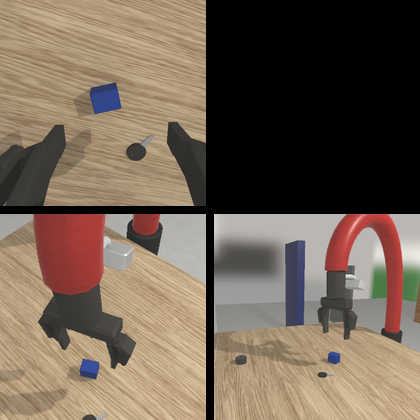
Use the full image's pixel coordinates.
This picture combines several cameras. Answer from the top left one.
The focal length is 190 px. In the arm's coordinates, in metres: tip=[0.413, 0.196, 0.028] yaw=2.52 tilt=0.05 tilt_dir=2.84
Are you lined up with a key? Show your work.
Key: pixel (138, 149)
Going straight down, the gripper lands at: (112, 106)
Offset right in the picture ≈ 0.032 m
Offset up in the picture ≈ -0.073 m
Picture right, in the arm's axes = (cos(yaw), sin(yaw)) = (cos(2.52), sin(2.52)) = (-0.813, 0.582)
Picture up, in the arm's axes = (-sin(yaw), cos(yaw)) = (-0.582, -0.813)
Move = offset right · picture right + offset up · picture up = 0.032 · (-0.813, 0.582) + (-0.073) · (-0.582, -0.813) = (0.016, 0.078) m
New position = tip + move = (0.413, 0.196) + (0.016, 0.078) = (0.429, 0.274) m
Distance to move = √(0.016² + 0.078²) = 0.080 m
Lined up (within 0.02 m)? 0.080 ≥ 0.02, so no
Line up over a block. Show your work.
Block: pixel (105, 98)
Going straight down, the gripper lands at: (112, 106)
Offset right in the picture ≈ -0.008 m
Offset up in the picture ≈ 0.009 m
Picture right, in the arm's axes = (cos(yaw), sin(yaw)) = (cos(2.52), sin(2.52)) = (-0.813, 0.582)
Picture up, in the arm's axes = (-sin(yaw), cos(yaw)) = (-0.582, -0.813)
Move = offset right · picture right + offset up · picture up = -0.008 · (-0.813, 0.582) + 0.009 · (-0.582, -0.813) = (0.001, -0.012) m
New position = tip + move = (0.413, 0.196) + (0.001, -0.012) = (0.414, 0.184) m
Distance to move = √(0.001² + (-0.012)²) = 0.012 m
Already lined up (within 0.02 m)? 0.012 < 0.02, so yes
